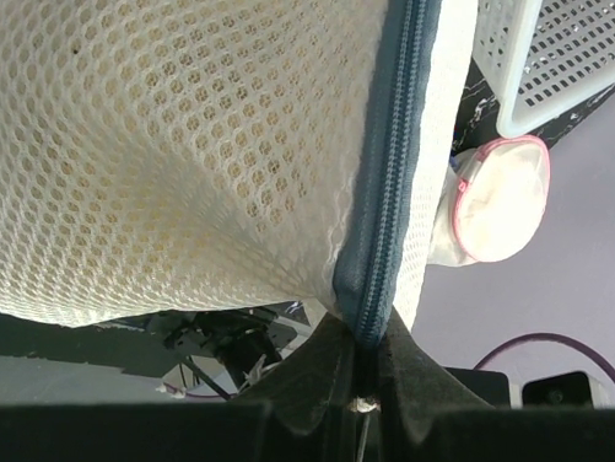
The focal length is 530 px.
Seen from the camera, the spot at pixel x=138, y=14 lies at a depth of 12.3 centimetres.
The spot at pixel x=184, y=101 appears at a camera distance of 12.1 centimetres.
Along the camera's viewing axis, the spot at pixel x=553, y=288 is 75.6 centimetres out.
